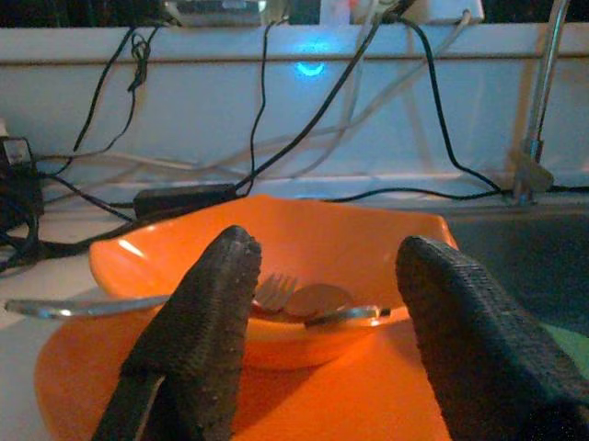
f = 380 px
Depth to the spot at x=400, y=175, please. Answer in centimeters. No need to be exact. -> 56 cm
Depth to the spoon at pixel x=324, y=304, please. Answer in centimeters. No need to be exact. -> 26 cm
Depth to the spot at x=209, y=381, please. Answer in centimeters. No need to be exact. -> 6 cm
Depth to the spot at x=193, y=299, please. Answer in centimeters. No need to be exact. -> 7 cm
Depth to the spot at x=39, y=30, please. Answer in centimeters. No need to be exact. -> 47 cm
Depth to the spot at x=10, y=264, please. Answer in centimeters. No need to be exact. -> 35 cm
